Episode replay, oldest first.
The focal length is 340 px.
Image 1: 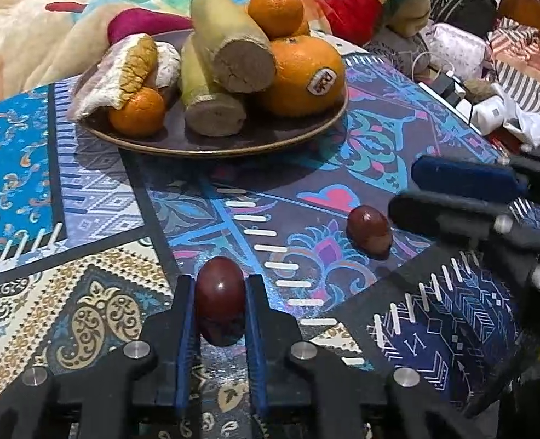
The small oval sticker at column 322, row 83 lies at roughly 18 cm from the camera.
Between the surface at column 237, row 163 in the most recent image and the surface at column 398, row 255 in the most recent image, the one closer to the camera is the surface at column 398, row 255 in the most recent image.
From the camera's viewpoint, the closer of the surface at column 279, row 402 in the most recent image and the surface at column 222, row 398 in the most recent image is the surface at column 279, row 402 in the most recent image.
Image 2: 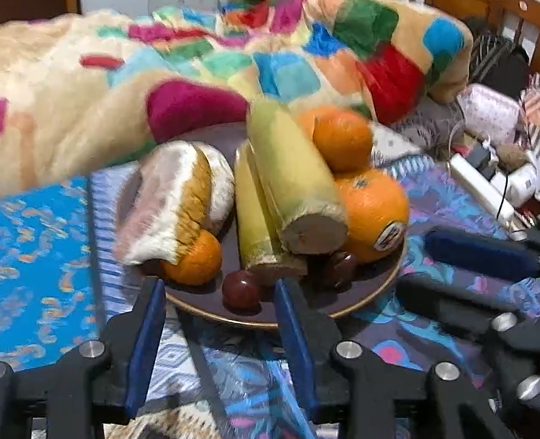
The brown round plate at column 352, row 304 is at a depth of 17 cm.
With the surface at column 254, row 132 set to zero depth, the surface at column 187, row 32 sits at 58 cm.
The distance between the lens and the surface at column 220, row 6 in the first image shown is 17 cm.
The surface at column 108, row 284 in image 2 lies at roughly 18 cm from the camera.
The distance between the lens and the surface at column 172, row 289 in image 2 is 16 cm.
